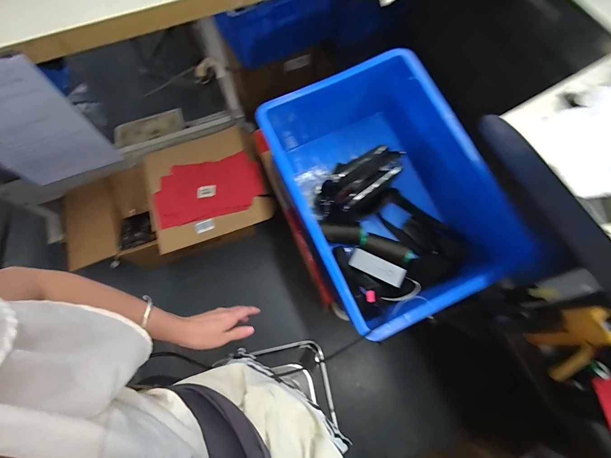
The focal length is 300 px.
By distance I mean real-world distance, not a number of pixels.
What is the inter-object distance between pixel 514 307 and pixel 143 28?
0.874 meters

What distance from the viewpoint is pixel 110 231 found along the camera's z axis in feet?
3.705

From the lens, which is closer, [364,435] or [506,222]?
[506,222]

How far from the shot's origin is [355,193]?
25.37 inches

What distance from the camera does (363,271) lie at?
682 millimetres

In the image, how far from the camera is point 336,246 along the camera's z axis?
69.4cm

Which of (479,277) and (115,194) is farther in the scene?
(115,194)

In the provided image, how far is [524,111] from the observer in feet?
1.574

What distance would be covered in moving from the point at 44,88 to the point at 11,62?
61 mm

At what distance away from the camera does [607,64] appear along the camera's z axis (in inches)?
17.72

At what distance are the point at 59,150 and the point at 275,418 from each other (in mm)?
738

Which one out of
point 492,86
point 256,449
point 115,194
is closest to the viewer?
point 256,449

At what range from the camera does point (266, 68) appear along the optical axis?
110.0 cm

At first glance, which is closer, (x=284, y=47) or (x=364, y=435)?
(x=364, y=435)

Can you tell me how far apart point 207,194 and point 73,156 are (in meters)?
0.327

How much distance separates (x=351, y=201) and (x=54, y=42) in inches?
23.48

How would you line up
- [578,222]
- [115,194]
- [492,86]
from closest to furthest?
1. [578,222]
2. [492,86]
3. [115,194]

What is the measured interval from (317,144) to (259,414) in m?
0.651

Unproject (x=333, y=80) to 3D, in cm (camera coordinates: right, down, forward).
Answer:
(6.1, -32.5, 65.5)

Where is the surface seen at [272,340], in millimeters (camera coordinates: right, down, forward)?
(-113, 383, 1028)

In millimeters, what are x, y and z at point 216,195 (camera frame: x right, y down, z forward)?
(-268, -100, 898)

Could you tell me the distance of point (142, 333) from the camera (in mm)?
285

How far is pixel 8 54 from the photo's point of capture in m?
0.503
